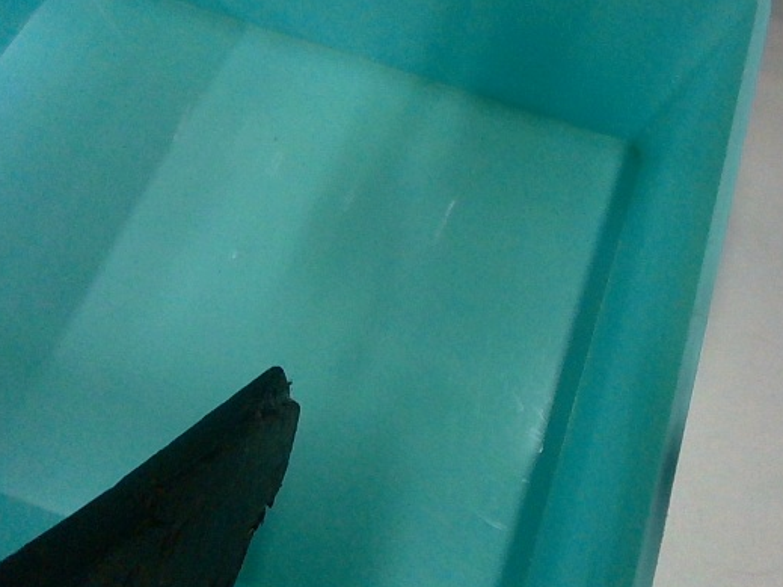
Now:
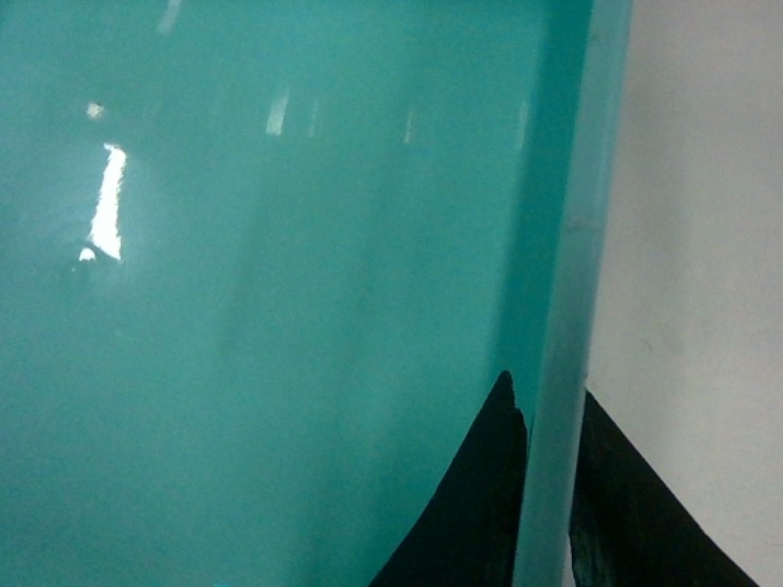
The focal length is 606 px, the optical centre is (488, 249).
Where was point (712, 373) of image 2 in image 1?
[706, 434]
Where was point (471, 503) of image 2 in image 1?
on the gripper
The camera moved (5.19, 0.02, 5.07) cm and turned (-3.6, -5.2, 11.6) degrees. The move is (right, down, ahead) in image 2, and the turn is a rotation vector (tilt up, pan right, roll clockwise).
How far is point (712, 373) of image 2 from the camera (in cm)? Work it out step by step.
Match in image 1: (706, 434)
Lens distortion: small
Without the rotation = (706, 434) rotated by (3.6, 5.2, -11.6) degrees = (797, 346)
Parallax in x = 797 - 712 = 85 px
Pixels from centre = 797 - 488 = 309 px
Depth = (focal length * move right - pixels from centre * move ahead) / parallax = (606 * 5.19 - 309 * 5.07) / 85 = (3145.14 - 1566.63) / 85 = 1578.51 / 85 = 18.6 cm
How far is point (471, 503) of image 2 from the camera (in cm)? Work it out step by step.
Match in image 1: it moves with the camera, so can't triangulate
Estimated depth: about 7.0 cm
